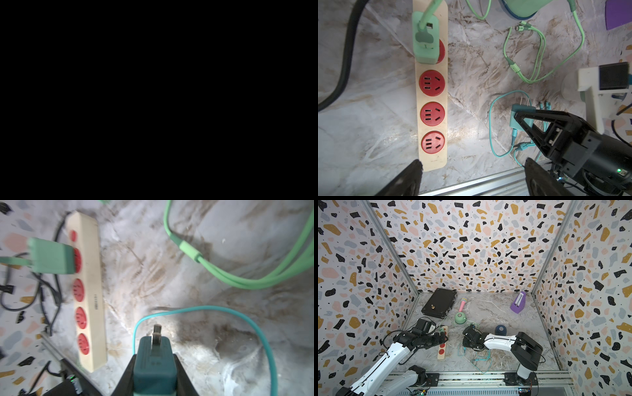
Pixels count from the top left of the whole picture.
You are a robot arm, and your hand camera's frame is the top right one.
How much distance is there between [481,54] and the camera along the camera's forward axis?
221 mm

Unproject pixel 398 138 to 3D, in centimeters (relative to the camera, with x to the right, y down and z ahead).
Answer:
(-12.5, 5.8, 18.4)

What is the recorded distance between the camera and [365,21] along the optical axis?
0.15 metres

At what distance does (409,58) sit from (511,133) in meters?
0.27

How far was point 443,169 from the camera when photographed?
226 mm

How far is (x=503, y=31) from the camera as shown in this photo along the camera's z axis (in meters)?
0.23

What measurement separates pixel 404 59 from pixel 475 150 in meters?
0.21

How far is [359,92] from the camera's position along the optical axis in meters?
0.15

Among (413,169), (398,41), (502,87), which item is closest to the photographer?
(413,169)

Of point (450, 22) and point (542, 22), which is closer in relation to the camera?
point (450, 22)

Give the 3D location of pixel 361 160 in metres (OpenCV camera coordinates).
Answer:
(-0.171, 0.085, 0.169)

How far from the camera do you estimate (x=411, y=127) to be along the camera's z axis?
18.9 cm

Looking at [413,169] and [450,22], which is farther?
[450,22]

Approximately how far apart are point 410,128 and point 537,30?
1.123 feet

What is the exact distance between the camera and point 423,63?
15.4cm

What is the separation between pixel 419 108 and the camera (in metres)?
0.16

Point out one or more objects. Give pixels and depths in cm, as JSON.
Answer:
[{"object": "teal plug adapter", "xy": [518, 108], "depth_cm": 21.0}, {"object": "power strip", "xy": [431, 100], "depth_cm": 16.8}]

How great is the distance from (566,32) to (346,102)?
0.51 m
